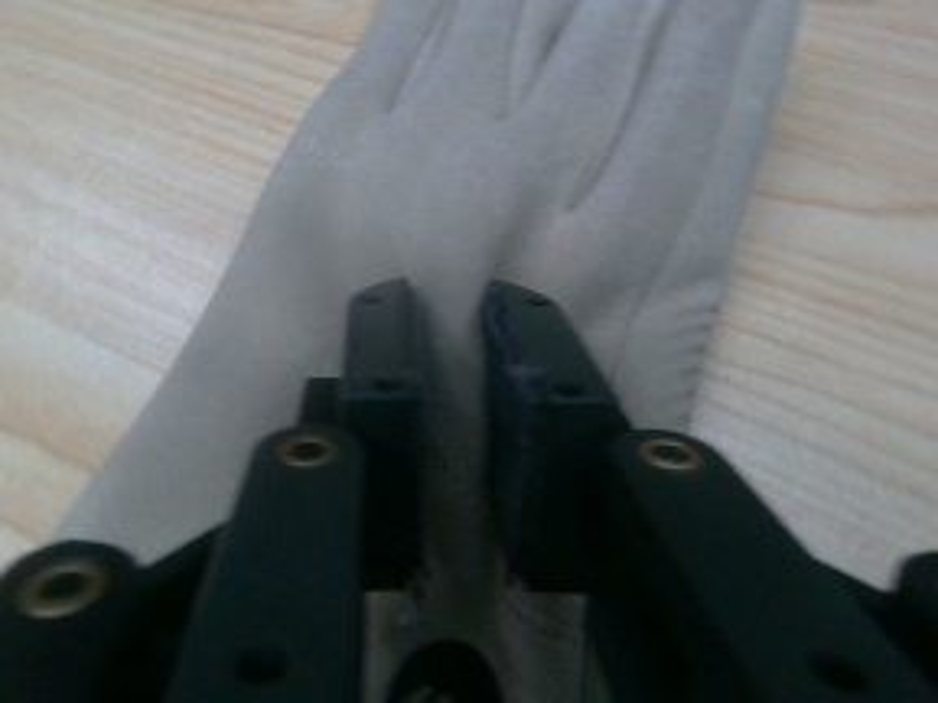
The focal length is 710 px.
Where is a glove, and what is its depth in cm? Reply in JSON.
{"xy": [529, 141], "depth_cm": 12.7}
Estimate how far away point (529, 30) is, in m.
0.155
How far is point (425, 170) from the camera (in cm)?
12.5
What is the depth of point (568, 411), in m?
0.074
